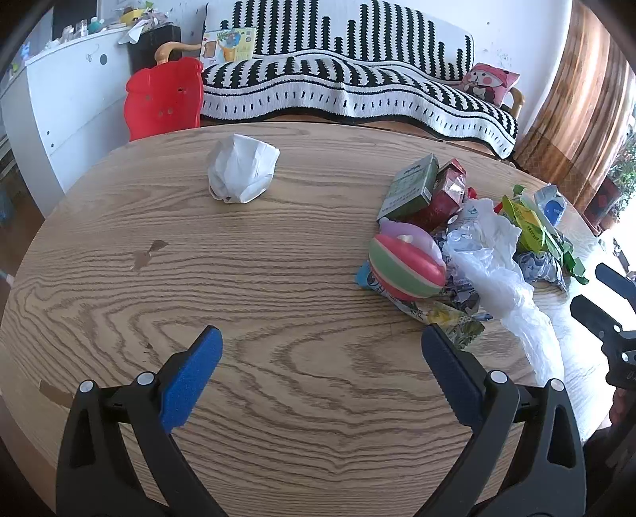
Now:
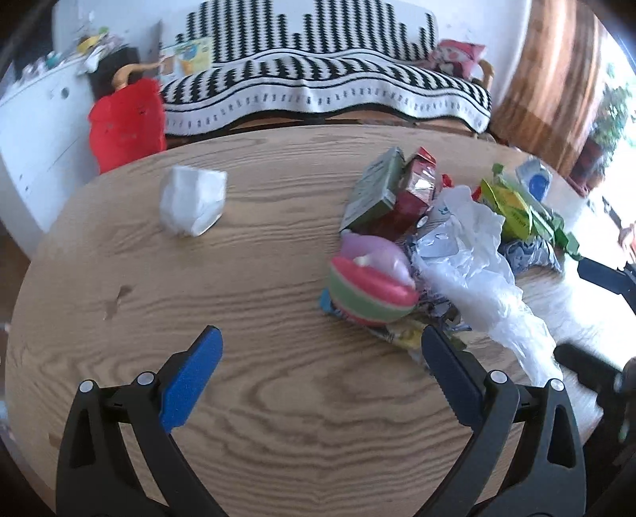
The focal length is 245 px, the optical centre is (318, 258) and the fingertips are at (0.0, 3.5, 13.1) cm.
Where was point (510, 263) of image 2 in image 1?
[523, 271]
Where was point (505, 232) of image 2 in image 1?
[520, 243]
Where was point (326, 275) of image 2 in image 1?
[365, 254]
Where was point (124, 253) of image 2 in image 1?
[160, 211]
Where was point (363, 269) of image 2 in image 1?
[406, 245]
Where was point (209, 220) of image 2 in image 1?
[256, 191]
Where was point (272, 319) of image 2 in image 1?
[309, 286]
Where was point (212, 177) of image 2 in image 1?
[269, 150]
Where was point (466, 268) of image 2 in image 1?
[487, 263]
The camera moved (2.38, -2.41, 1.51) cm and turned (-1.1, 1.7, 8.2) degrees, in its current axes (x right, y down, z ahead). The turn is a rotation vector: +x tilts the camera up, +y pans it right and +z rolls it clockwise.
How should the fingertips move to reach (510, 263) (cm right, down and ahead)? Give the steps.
Match in image 1: (523, 271)
Lens distortion: too large to triangulate
Estimated depth ≈ 17.6 cm
Right of the camera ≈ 17.9 cm
Down from the camera ≈ 0.5 cm
From the fingertips = (right, down, depth) − fingertips = (17.9, 0.5, 17.6) − (0.0, 3.5, 13.1) = (17.9, -3.0, 4.5) cm
Is that point where the fingertips would close? no
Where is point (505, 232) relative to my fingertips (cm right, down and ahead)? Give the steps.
Match in image 1: (520, 243)
Lens distortion: too large to triangulate
Estimated depth ≈ 18.5 cm
Right of the camera ≈ 18.1 cm
Down from the camera ≈ -2.5 cm
From the fingertips = (right, down, depth) − fingertips = (18.1, -2.5, 18.5) − (0.0, 3.5, 13.1) = (18.1, -6.0, 5.4) cm
Is that point where the fingertips would close? no
